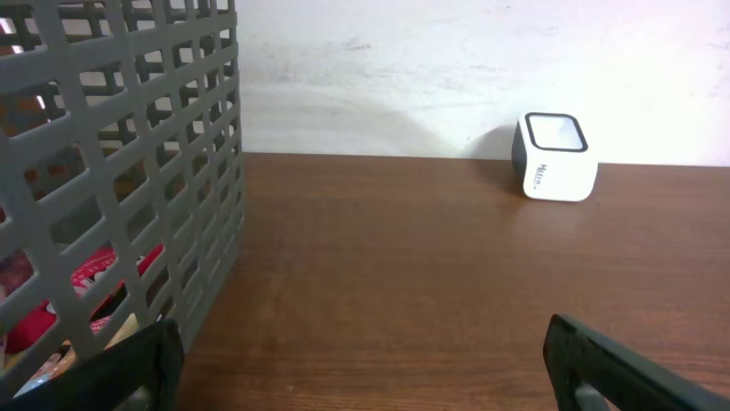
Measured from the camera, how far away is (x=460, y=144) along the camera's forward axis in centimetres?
63.1

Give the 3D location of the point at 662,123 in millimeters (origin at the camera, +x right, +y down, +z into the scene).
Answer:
(477, -133, 591)

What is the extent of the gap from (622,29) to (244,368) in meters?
0.645

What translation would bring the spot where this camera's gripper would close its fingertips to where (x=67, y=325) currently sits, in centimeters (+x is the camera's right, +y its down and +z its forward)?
(-11.5, 1.3, 4.7)

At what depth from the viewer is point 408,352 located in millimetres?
296

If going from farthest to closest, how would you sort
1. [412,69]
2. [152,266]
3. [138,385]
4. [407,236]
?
[412,69]
[407,236]
[152,266]
[138,385]

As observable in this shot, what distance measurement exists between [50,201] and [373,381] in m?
0.227

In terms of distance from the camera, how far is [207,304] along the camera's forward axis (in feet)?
0.985

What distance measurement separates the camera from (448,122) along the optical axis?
0.612m

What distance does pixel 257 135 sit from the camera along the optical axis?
2.109ft

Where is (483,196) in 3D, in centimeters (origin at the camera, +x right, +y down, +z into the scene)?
(16.3, -1.3, 51.8)

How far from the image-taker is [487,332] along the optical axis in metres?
0.314

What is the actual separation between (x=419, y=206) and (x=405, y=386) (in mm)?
263

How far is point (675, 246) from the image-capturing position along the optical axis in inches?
16.59

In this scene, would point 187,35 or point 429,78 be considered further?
point 429,78

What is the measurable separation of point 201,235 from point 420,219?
10.68 inches

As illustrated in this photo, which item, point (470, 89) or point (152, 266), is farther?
point (470, 89)

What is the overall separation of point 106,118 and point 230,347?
0.684ft

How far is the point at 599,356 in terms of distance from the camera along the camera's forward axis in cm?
7.5

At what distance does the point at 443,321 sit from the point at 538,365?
8.1cm

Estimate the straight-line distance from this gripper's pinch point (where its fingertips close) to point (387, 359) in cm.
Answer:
21.4

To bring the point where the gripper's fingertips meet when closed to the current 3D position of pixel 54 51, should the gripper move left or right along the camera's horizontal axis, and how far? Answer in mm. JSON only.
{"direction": "left", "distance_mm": 105}

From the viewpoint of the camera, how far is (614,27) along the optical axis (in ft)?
1.729

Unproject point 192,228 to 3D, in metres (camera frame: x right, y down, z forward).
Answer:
(-0.120, 0.015, 0.255)

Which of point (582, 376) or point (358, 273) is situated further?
point (358, 273)

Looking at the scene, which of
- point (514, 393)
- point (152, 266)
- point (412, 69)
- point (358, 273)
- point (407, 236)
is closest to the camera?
point (152, 266)

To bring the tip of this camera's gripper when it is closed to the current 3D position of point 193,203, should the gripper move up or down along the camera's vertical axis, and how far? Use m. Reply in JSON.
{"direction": "up", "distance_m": 0.036}
